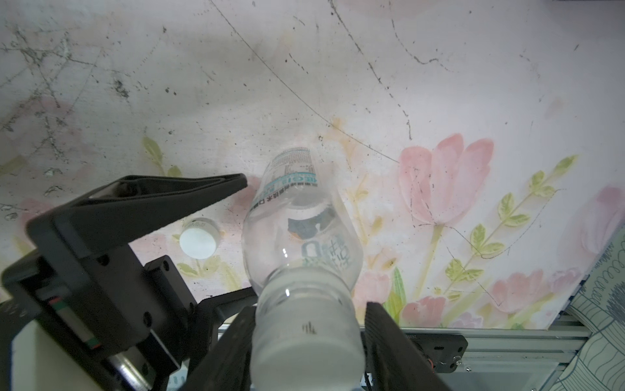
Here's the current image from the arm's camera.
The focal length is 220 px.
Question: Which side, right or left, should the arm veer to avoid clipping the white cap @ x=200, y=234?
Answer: Right

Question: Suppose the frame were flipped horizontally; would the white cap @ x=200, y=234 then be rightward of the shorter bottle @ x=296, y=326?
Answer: Yes

